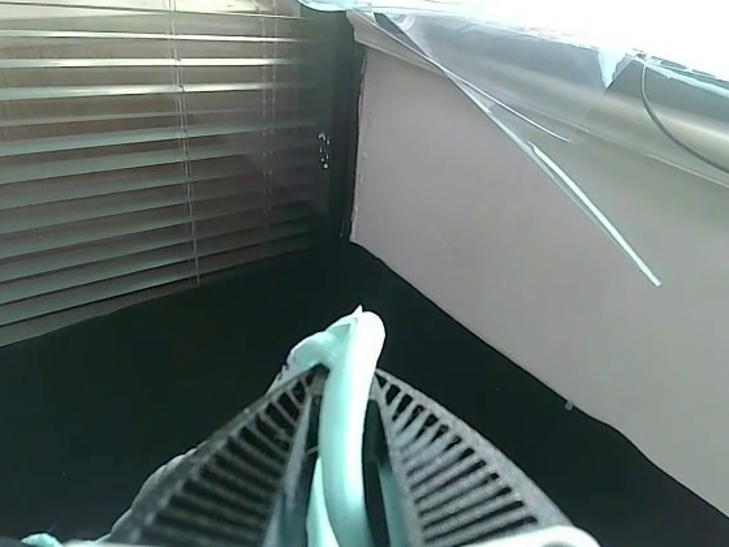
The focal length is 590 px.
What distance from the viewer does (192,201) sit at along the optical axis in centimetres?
66.9

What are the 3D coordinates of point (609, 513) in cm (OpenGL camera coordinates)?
(19.6, -19.2, -45.6)

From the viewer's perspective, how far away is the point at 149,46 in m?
0.571

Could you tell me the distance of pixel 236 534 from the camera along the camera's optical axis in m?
0.084

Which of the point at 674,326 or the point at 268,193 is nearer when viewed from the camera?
the point at 674,326

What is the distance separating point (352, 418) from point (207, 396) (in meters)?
0.480

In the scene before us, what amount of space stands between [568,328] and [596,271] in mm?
73

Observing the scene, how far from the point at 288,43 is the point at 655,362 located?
48.9 cm

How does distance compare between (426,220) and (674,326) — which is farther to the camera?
(426,220)

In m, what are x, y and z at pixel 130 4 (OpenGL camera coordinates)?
(-0.209, 0.241, -0.547)

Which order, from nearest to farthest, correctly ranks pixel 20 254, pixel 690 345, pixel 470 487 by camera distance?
pixel 470 487
pixel 690 345
pixel 20 254

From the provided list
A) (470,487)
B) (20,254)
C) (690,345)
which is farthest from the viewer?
(20,254)

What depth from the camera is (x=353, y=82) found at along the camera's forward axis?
2.344 feet

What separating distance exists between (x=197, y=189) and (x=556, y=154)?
1.285 ft

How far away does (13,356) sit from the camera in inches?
23.43

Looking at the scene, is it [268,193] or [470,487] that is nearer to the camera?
[470,487]

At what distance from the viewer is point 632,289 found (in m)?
0.452

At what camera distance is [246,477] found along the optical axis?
0.094 m

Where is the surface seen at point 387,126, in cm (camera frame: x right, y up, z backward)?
(2.8, 17.5, -70.7)

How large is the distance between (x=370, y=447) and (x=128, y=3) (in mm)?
555

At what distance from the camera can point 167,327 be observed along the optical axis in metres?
0.644

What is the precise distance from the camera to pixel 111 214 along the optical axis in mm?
624

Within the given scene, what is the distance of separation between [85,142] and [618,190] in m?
0.481
